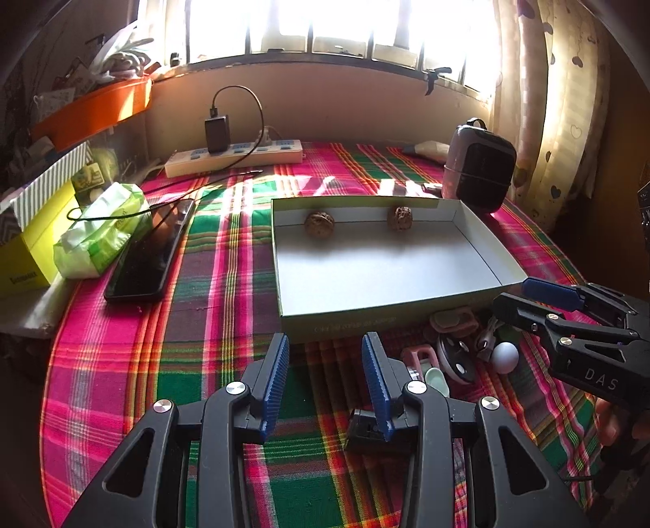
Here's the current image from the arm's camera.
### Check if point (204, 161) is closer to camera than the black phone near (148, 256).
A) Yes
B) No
B

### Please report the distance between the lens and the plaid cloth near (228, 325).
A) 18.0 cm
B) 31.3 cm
A

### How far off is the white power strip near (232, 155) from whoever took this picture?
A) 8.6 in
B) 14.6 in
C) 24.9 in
B

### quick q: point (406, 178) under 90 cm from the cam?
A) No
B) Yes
B

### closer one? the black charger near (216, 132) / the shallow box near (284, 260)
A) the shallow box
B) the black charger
A

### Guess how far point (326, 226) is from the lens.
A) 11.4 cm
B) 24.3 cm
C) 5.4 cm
B

